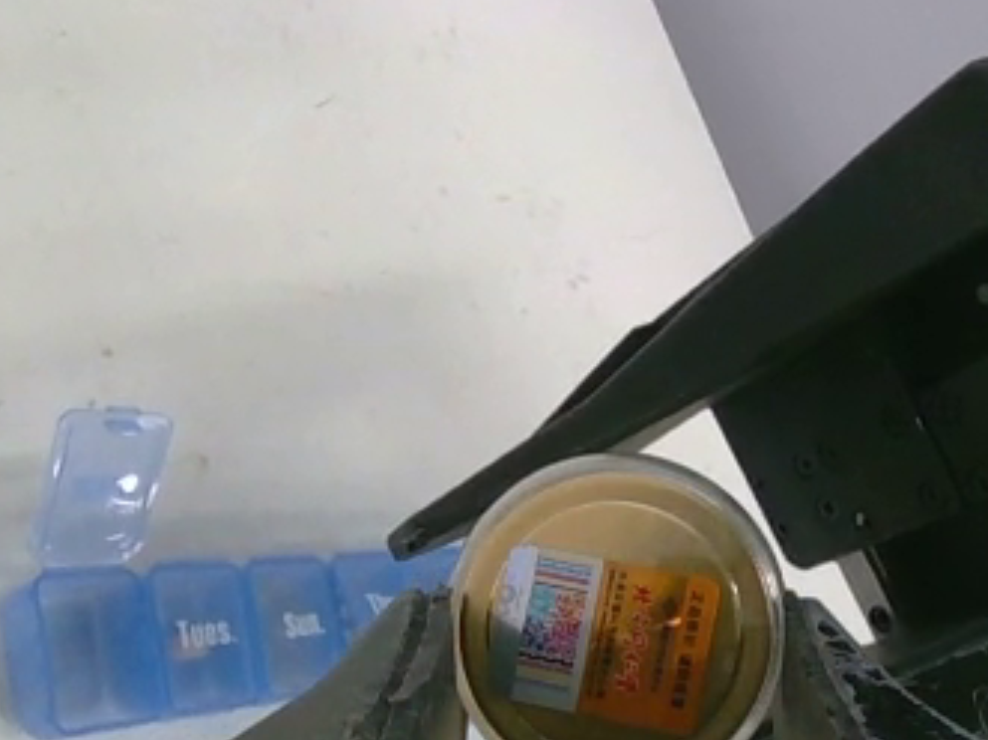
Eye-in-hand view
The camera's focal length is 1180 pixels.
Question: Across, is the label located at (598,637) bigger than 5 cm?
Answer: No

